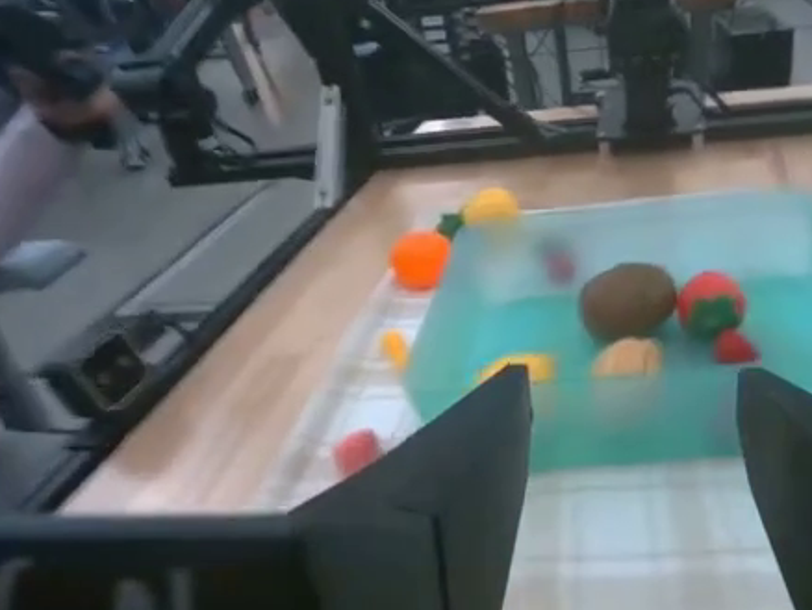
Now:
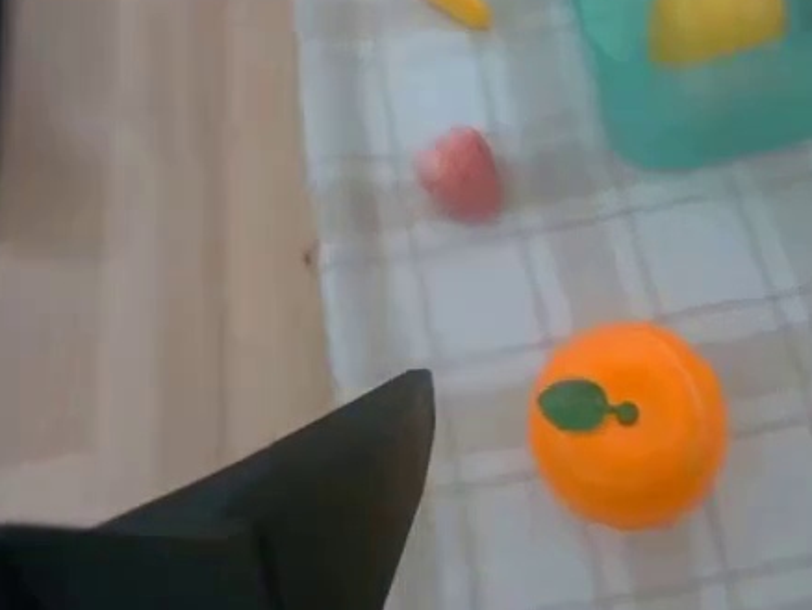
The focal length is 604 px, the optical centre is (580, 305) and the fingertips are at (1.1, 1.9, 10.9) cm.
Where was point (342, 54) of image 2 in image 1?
[338, 390]
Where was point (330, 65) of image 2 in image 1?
[329, 395]
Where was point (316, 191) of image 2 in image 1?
[282, 453]
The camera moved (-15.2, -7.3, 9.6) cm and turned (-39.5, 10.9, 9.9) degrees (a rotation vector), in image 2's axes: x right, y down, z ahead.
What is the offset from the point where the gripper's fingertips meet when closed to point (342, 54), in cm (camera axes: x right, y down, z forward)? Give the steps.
Match in image 1: (338, 390)
Lens distortion: small
Without the rotation = (338, 390) rotated by (39.5, -10.9, -9.9) degrees = (123, -11)
Parallax in x = 123 - 342 = -219 px
Pixels from centre = 123 - 580 = -457 px
Depth = (focal length * move right - pixels from centre * move ahead) / parallax = (604 * (-15.2) - (-457) * 9.6) / (-219) = (-9180.8 - (-4387.2)) / (-219) = -4793.6 / (-219) = 21.9 cm
Right of the camera = (x - centre x) * depth / focal length = (342 - 580) * 21.9 / 604 = -8.6 cm
Down from the camera = (y - centre y) * depth / focal length = (54 - 305) * 21.9 / 604 = -9.1 cm
Offset = (right, down, depth) - fingertips = (-8.6, -9.1, 21.9) - (1.1, 1.9, 10.9) = (-9.7, -11.0, 11.0) cm
Is that point where the fingertips would close? no
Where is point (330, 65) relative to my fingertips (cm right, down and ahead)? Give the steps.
Match in image 1: (329, 395)
Lens distortion: small
Without the rotation = (329, 395) rotated by (39.5, -10.9, -9.9) degrees = (115, -2)
Parallax in x = 115 - 330 = -215 px
Pixels from centre = 115 - 580 = -465 px
Depth = (focal length * move right - pixels from centre * move ahead) / parallax = (604 * (-15.2) - (-465) * 9.6) / (-215) = (-9180.8 - (-4464)) / (-215) = -4716.8 / (-215) = 21.9 cm
Right of the camera = (x - centre x) * depth / focal length = (330 - 580) * 21.9 / 604 = -9.1 cm
Down from the camera = (y - centre y) * depth / focal length = (65 - 305) * 21.9 / 604 = -8.7 cm
Offset = (right, down, depth) - fingertips = (-9.1, -8.7, 21.9) - (1.1, 1.9, 10.9) = (-10.2, -10.6, 11.0) cm
Is that point where the fingertips would close? no
